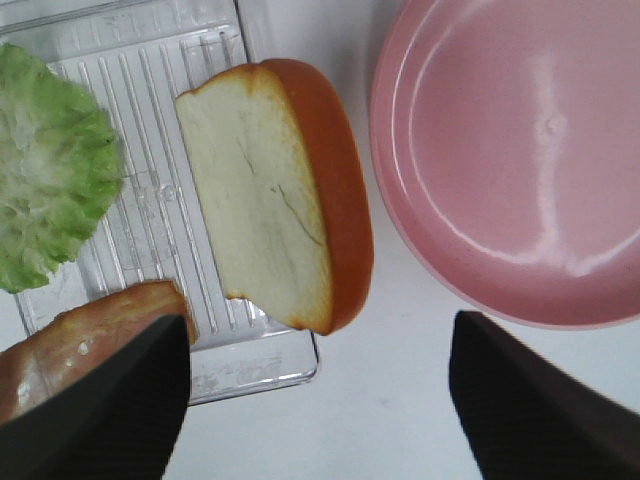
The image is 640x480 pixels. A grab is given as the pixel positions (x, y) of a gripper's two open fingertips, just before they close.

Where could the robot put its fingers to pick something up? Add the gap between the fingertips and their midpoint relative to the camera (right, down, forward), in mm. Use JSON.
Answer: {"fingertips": [[181, 178], [402, 152]], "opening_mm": 82, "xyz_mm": [-10, -19, 180]}

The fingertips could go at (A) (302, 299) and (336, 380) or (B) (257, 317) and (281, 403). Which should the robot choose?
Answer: B

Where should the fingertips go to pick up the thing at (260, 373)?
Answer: [[180, 372], [337, 354]]

